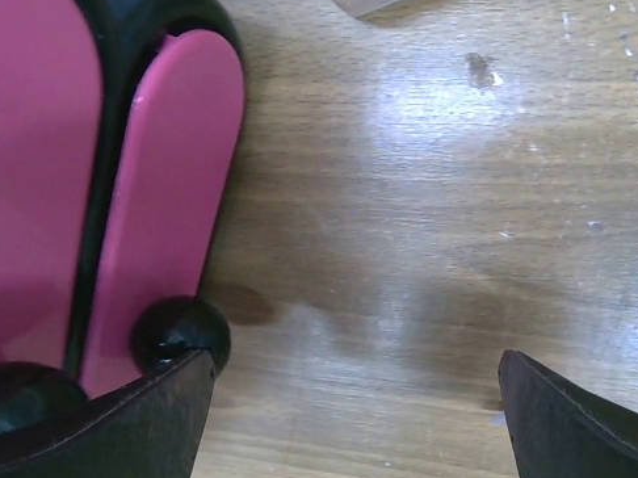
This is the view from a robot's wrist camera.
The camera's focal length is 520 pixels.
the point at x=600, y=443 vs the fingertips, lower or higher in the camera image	lower
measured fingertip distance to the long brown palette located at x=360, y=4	103 mm
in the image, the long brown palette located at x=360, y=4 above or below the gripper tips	above
